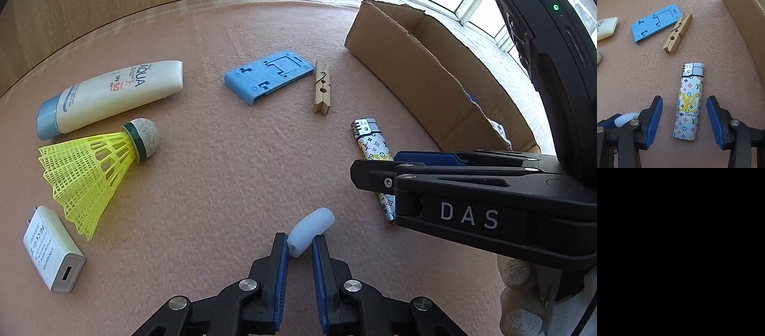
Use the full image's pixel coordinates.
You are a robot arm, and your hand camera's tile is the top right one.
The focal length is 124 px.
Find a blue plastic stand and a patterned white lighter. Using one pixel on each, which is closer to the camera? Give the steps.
Blue plastic stand: at (655, 25), depth ≈ 15.9 cm
Patterned white lighter: at (687, 102), depth ≈ 11.7 cm
Compare the depths: 11.7 < 15.9
Closer to the camera: patterned white lighter
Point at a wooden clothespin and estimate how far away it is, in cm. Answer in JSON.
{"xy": [678, 32], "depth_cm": 14.1}
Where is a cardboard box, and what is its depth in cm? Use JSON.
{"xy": [753, 25], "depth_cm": 9.6}
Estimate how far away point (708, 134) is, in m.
0.113
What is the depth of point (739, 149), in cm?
5.2
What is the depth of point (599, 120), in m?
0.142
